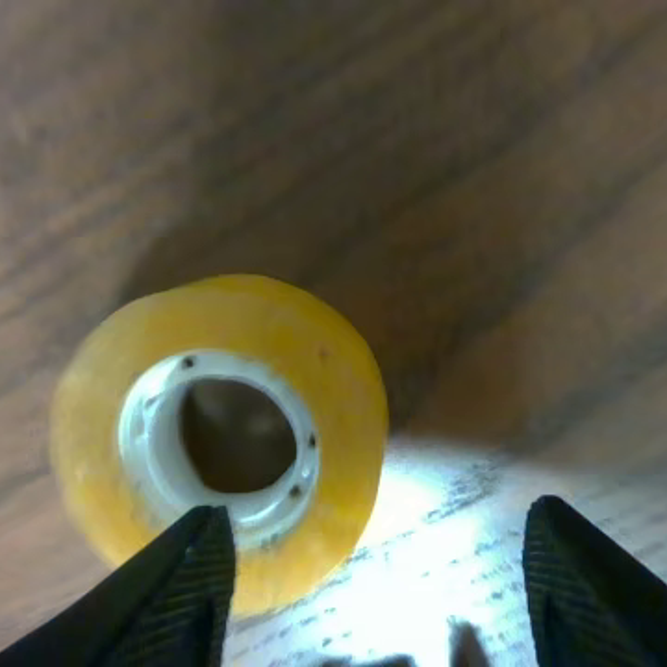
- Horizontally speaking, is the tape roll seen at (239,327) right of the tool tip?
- No.
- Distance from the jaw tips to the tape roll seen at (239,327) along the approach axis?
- 1.3 cm.
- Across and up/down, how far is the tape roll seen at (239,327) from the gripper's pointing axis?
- 2.1 cm left and 3.3 cm up.
